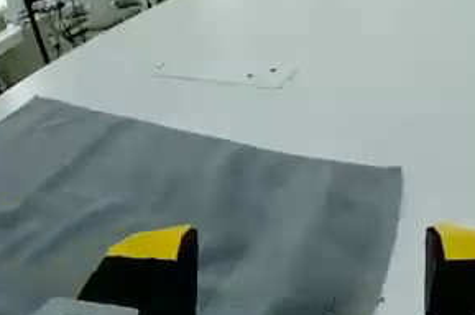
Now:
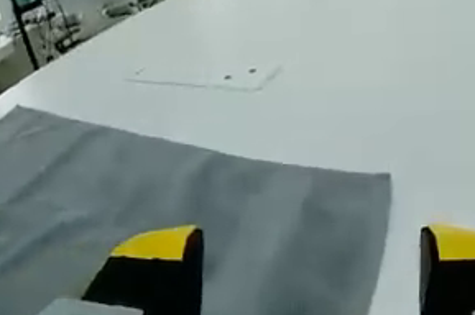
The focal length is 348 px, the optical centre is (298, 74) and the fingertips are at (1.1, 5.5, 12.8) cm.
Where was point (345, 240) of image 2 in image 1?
[362, 227]
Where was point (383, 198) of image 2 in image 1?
[395, 189]
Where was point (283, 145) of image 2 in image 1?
[305, 139]
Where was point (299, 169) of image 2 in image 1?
[321, 163]
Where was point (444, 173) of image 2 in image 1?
[448, 170]
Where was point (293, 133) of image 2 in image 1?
[314, 130]
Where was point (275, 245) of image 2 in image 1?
[301, 230]
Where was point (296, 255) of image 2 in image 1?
[321, 237]
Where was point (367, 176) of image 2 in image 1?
[380, 169]
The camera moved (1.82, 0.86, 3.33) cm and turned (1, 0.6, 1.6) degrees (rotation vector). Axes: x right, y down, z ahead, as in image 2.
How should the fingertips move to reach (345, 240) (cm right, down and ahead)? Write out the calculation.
Match in image 1: (362, 227)
Lens distortion: too large to triangulate
Depth: about 20.1 cm
Right of the camera: about 3.0 cm
Down from the camera: about 10.5 cm
Offset = (right, down, depth) - fingertips = (3.0, 10.5, 20.1) - (1.1, 5.5, 12.8) = (1.9, 5.0, 7.3) cm
Between the fingers? no
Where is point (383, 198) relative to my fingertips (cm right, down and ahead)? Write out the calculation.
Match in image 1: (395, 189)
Lens distortion: too large to triangulate
Depth: about 22.6 cm
Right of the camera: about 5.9 cm
Down from the camera: about 8.6 cm
Offset = (right, down, depth) - fingertips = (5.9, 8.6, 22.6) - (1.1, 5.5, 12.8) = (4.8, 3.1, 9.8) cm
Between the fingers? no
